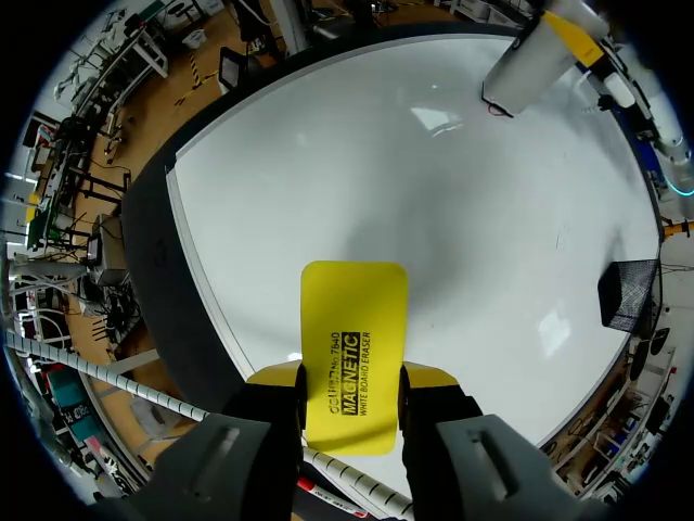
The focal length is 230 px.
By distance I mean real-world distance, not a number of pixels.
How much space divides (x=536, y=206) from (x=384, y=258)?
0.564ft

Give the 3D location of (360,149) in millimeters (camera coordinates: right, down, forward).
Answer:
(7, -103, 184)

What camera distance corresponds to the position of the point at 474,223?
177 mm

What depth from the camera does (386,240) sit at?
0.593 ft

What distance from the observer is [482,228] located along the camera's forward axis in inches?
6.93

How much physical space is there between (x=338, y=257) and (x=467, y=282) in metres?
0.11

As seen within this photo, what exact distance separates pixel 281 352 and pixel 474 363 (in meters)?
0.17

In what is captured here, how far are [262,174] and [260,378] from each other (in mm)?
176

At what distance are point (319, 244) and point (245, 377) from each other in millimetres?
146

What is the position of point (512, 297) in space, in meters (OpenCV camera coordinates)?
(0.147, 0.030, 0.172)

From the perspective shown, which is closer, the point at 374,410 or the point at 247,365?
the point at 374,410

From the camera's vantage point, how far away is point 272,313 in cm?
18.5

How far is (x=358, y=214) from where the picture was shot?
18.3cm

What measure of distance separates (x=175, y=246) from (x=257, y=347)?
14.4 centimetres

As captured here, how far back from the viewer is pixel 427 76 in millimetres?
182

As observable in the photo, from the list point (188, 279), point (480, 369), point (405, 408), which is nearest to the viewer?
point (405, 408)

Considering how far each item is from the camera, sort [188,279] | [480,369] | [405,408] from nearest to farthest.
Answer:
[405,408] < [480,369] < [188,279]

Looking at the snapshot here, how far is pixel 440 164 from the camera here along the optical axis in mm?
180

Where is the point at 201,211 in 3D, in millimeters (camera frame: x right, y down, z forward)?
(-155, -56, 192)

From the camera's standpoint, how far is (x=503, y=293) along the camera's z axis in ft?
0.57

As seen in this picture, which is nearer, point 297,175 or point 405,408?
point 405,408

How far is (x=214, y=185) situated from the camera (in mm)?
192
